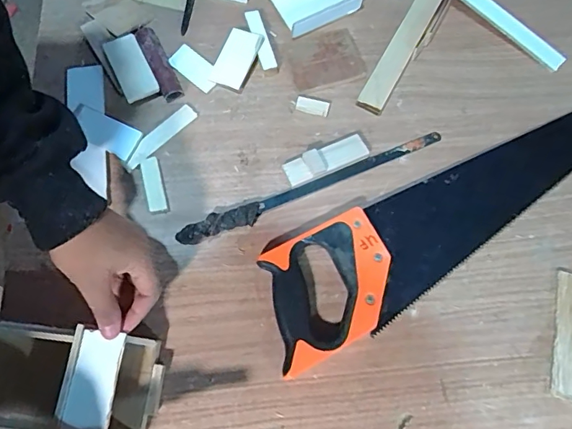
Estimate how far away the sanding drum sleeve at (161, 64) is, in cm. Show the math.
Endpoints: (141, 26), (175, 99)
Real span: about 9.9 cm
Span in pixels = sqrt((175 - 141)^2 + (99 - 26)^2) = 81 px
Focal length: about 470 px
Distance = focal length * real span / span in pixels = 470 * 9.9 / 81 = 57.4 cm
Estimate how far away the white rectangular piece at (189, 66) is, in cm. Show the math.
Endpoints: (174, 53), (215, 85)
Real span: about 6.5 cm
Span in pixels = sqrt((215 - 174)^2 + (85 - 53)^2) = 52 px
Distance = focal length * real span / span in pixels = 470 * 6.5 / 52 = 58.8 cm
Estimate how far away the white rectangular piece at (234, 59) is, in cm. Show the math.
Endpoints: (249, 31), (223, 87)
Real span: about 7.6 cm
Span in pixels = sqrt((249 - 223)^2 + (87 - 31)^2) = 62 px
Distance = focal length * real span / span in pixels = 470 * 7.6 / 62 = 57.6 cm
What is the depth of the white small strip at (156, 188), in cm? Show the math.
Endpoints: (147, 158), (159, 213)
Real span: about 6.3 cm
Span in pixels = sqrt((159 - 147)^2 + (213 - 158)^2) = 56 px
Distance = focal length * real span / span in pixels = 470 * 6.3 / 56 = 52.9 cm
